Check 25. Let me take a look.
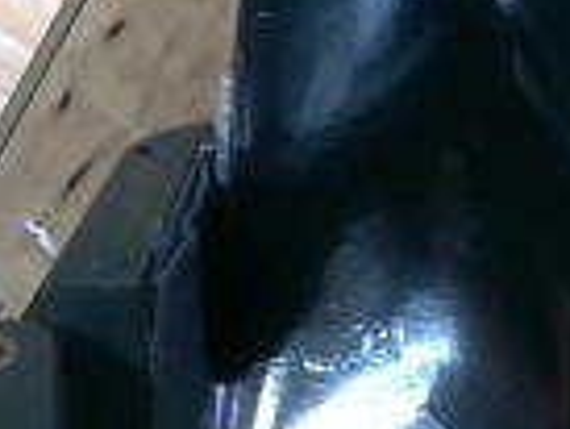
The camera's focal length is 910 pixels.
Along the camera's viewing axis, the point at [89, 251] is 76 millimetres out.
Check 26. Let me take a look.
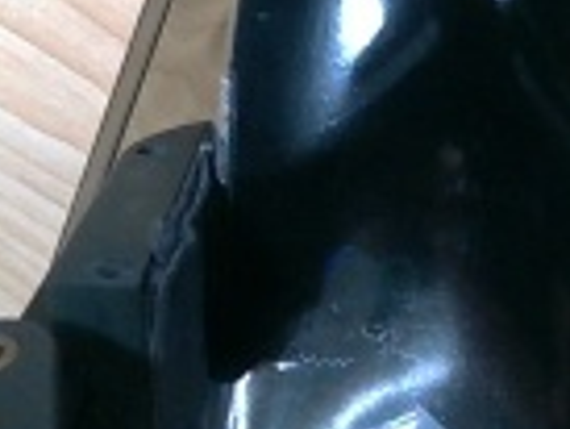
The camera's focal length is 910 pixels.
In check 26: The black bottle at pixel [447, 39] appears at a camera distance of 74 millimetres.
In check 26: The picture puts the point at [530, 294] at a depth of 78 millimetres.
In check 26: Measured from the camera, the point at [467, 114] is 75 millimetres away.
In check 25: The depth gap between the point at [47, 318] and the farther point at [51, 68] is 90 millimetres.
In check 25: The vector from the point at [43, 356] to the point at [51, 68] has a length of 105 millimetres.
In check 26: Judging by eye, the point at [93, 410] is 74 millimetres from the camera.
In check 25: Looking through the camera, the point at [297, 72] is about 79 millimetres away.
